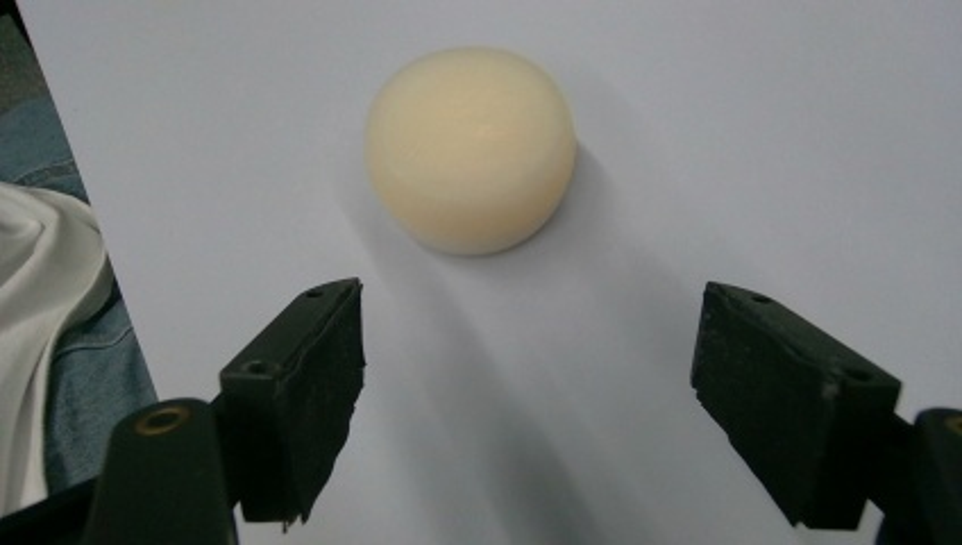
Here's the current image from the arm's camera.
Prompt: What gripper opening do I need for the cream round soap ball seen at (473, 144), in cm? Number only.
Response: 6.4

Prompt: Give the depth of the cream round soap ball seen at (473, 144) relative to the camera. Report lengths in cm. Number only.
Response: 14.1

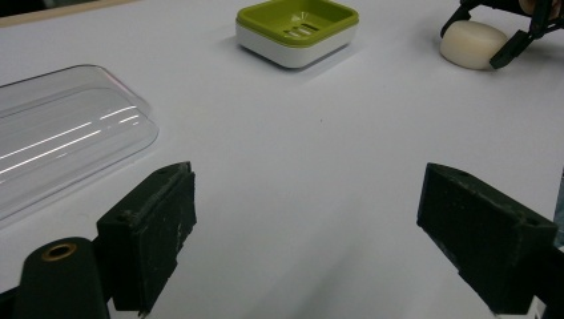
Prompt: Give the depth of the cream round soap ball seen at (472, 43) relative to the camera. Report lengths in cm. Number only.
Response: 33.1

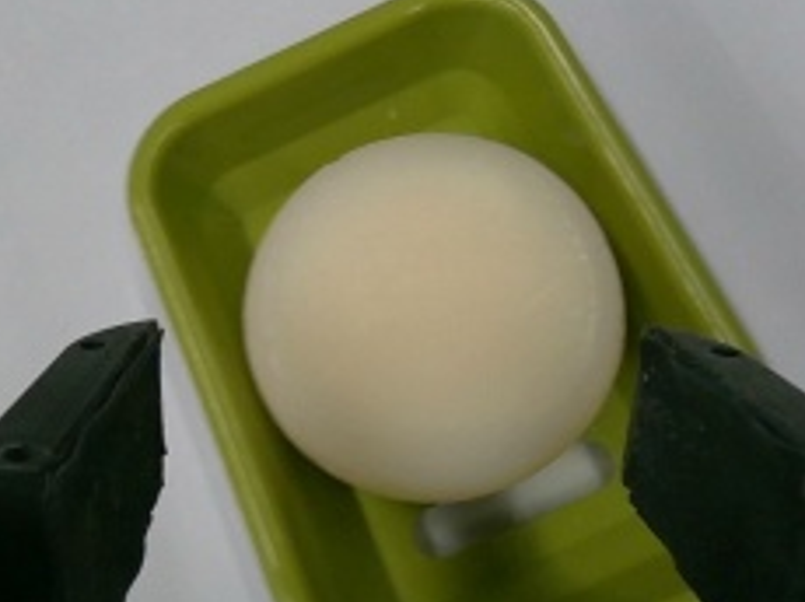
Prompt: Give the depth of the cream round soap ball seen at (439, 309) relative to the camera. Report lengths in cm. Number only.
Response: 12.6

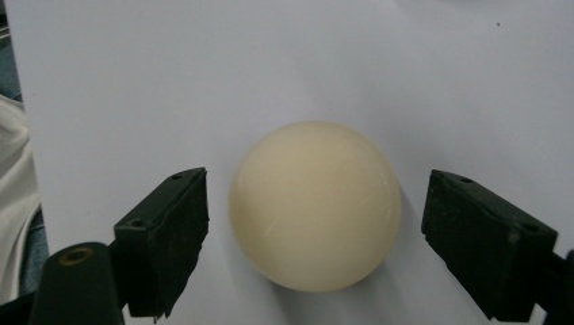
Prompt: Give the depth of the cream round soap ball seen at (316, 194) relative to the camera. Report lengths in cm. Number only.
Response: 10.7

